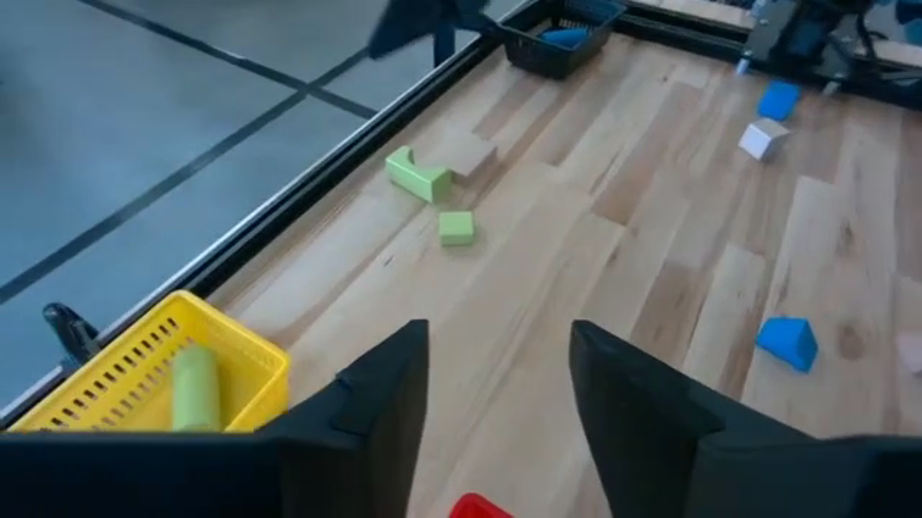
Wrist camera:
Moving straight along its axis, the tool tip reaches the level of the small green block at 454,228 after 32.0 cm.
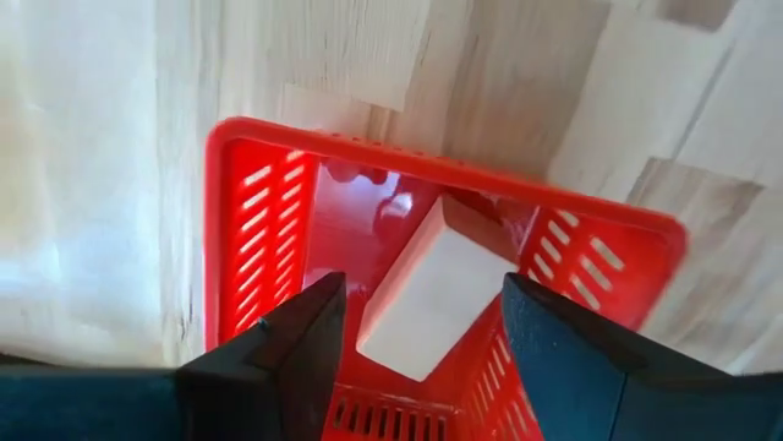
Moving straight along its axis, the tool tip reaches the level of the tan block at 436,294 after 2.2 cm.
